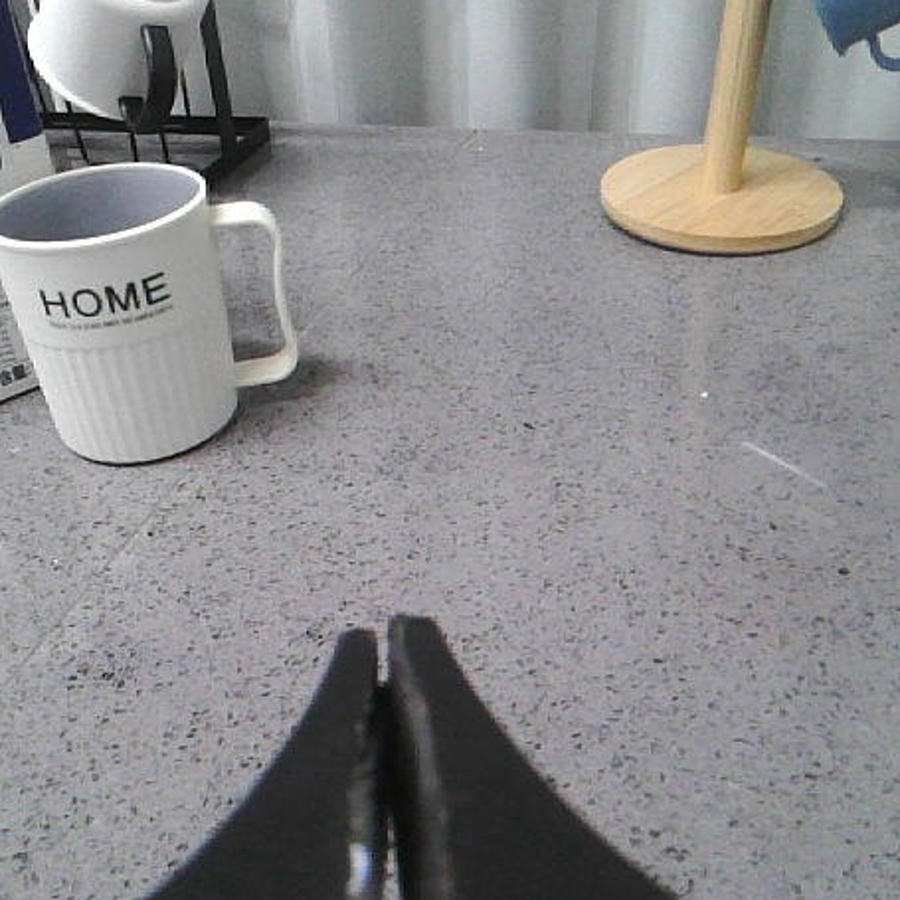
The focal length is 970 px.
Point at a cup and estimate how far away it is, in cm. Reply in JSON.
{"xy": [103, 250], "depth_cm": 32.0}
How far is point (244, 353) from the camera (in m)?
0.442
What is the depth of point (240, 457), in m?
0.373
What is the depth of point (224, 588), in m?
0.313
